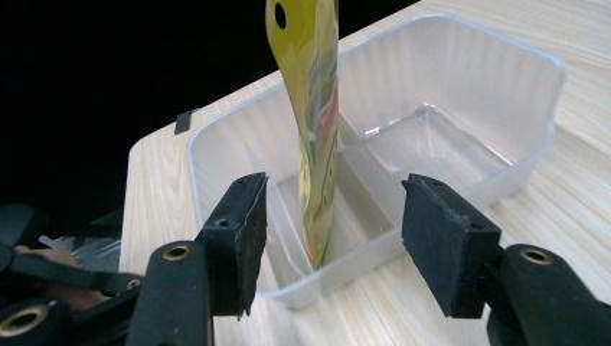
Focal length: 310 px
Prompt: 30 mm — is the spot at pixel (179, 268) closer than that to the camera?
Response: No

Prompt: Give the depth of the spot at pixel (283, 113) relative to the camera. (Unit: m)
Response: Approximately 0.278 m.

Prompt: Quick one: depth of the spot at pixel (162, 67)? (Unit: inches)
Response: Maybe 32.7 in.

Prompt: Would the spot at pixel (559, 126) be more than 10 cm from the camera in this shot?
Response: Yes

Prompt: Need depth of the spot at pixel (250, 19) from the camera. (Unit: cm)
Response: Roughly 82.0 cm.

